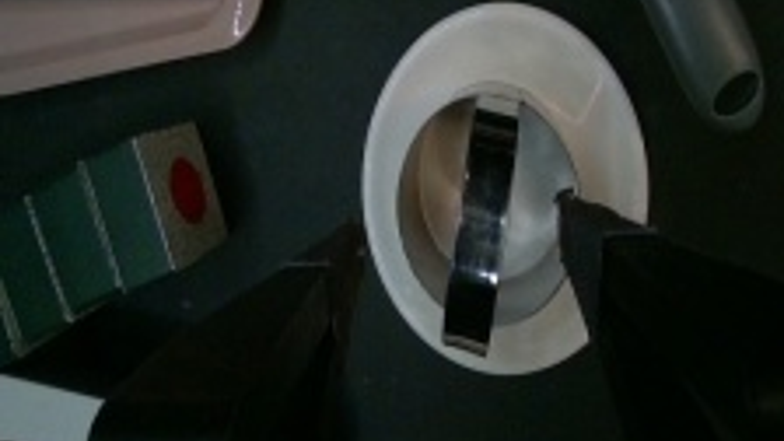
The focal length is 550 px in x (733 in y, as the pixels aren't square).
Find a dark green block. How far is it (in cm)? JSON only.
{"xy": [82, 260], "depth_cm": 19.1}
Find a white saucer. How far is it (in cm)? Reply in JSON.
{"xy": [530, 54], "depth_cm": 19.4}
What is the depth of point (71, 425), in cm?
20.8
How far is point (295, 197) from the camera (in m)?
0.226
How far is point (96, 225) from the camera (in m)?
0.190
